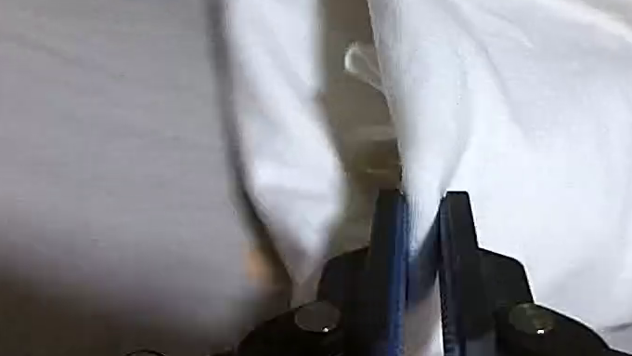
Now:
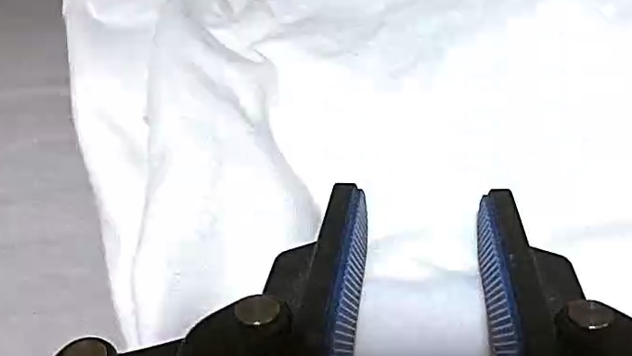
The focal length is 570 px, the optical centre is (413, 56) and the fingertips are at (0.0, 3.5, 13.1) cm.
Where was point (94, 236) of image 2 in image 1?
[221, 153]
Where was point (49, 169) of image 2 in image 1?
[172, 67]
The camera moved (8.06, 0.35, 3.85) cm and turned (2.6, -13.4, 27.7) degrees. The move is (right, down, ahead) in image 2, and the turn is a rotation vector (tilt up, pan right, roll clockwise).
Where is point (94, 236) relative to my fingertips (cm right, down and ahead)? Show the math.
Match in image 1: (221, 153)
Lens distortion: too large to triangulate
Estimated depth ≈ 12.5 cm
Right of the camera ≈ -8.2 cm
Down from the camera ≈ 4.6 cm
From the fingertips = (right, down, depth) − fingertips = (-8.2, 4.6, 12.5) − (0.0, 3.5, 13.1) = (-8.2, 1.1, -0.6) cm
Between the fingers? no
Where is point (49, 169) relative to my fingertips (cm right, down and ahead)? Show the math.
Match in image 1: (172, 67)
Lens distortion: too large to triangulate
Estimated depth ≈ 13.8 cm
Right of the camera ≈ -10.5 cm
Down from the camera ≈ 3.3 cm
From the fingertips = (right, down, depth) − fingertips = (-10.5, 3.3, 13.8) − (0.0, 3.5, 13.1) = (-10.5, -0.2, 0.7) cm
Between the fingers? no
